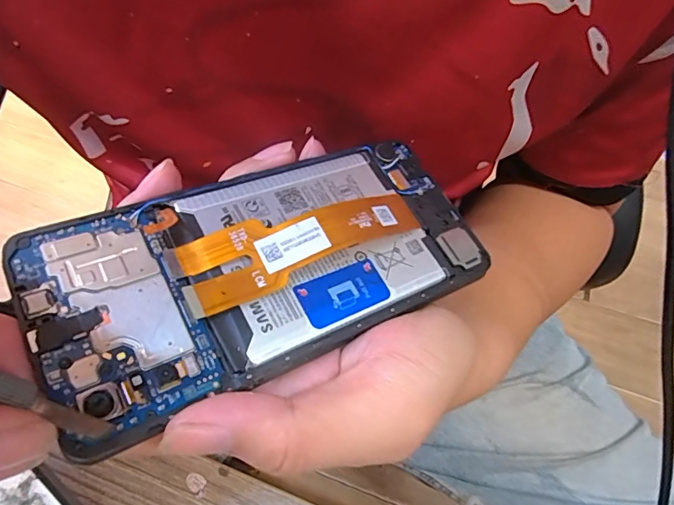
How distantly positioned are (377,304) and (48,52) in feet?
0.622

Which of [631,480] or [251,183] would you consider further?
[631,480]

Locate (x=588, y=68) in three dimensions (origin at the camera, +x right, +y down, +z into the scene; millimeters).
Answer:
(118, -86, 226)

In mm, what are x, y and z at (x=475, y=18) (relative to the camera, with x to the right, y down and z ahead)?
(59, -100, 205)

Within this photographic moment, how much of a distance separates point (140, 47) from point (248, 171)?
0.284 feet

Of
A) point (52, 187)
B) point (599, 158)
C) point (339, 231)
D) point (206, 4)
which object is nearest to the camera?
point (339, 231)

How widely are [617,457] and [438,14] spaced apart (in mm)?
391

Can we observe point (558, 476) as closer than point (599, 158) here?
No

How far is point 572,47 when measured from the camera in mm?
219

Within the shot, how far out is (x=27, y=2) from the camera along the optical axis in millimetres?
196

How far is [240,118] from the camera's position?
0.241 metres

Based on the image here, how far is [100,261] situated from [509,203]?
0.269m

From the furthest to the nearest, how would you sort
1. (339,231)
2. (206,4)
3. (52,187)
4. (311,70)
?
(52,187) > (311,70) > (206,4) > (339,231)

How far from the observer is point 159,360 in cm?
13.8

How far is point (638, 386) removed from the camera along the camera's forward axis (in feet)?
3.495

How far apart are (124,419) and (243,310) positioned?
1.83 inches

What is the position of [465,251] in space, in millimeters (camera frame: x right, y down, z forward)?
(52, 0, 195)

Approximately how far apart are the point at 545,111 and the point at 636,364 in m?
1.075

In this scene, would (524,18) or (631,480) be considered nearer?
(524,18)

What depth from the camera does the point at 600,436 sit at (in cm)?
40.9

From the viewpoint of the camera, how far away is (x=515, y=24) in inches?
8.03

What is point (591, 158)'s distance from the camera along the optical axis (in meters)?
0.297

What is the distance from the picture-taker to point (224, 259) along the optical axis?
0.159 m
